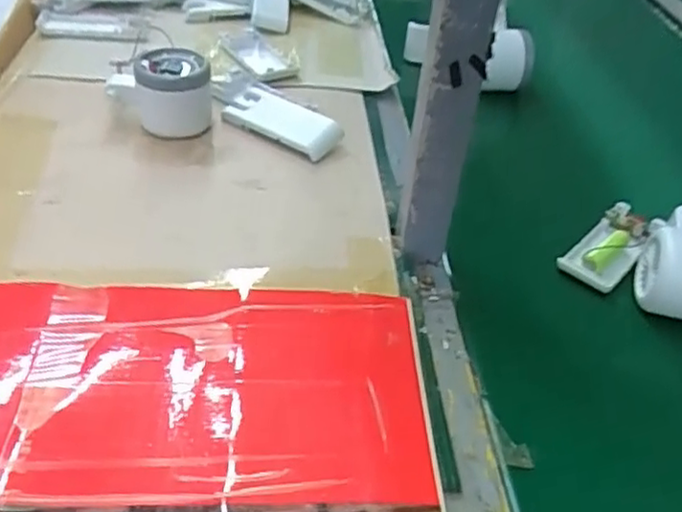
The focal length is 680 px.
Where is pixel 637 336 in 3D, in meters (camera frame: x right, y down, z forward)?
(0.212, 0.057, 0.489)

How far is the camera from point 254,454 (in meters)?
0.338

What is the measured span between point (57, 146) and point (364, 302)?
0.948 feet

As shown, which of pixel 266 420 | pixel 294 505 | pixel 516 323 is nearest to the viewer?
pixel 294 505

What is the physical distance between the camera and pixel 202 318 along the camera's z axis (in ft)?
1.327

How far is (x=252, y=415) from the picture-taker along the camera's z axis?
1.170 ft

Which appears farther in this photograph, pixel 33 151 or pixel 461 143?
pixel 33 151

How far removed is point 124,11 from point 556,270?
1.926 feet

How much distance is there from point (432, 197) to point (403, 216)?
1.22 inches

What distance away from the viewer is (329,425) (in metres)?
0.351

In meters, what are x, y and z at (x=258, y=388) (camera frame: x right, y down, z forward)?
(-0.045, 0.072, 0.370)

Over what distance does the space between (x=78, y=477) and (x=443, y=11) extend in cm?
29.1

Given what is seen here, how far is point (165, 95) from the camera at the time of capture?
21.25 inches

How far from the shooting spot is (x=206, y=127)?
557 millimetres

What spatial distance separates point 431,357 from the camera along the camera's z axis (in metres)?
0.403

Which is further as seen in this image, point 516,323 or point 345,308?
point 516,323

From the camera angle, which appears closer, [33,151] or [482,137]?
[33,151]

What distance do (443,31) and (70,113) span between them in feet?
1.179

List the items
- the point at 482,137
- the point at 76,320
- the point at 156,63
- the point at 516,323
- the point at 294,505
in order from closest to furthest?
1. the point at 294,505
2. the point at 76,320
3. the point at 516,323
4. the point at 156,63
5. the point at 482,137

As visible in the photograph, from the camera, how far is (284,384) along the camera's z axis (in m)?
0.368

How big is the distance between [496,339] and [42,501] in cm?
33.2

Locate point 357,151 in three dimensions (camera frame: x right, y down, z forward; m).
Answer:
(0.013, -0.079, 0.521)

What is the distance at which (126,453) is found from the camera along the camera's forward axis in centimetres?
33.7
